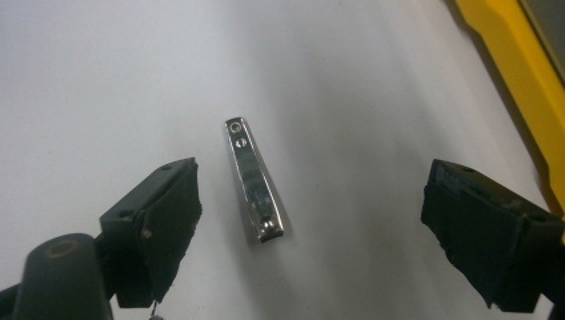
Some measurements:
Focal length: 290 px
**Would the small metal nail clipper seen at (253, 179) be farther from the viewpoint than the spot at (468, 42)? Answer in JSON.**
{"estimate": false}

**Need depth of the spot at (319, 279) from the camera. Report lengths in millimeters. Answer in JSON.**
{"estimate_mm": 134}

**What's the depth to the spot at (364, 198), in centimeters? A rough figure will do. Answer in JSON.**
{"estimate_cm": 14}

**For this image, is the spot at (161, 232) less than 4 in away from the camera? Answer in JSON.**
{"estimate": true}

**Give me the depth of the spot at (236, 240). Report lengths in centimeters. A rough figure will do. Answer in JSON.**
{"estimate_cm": 13}

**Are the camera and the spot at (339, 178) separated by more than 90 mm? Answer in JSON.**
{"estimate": true}

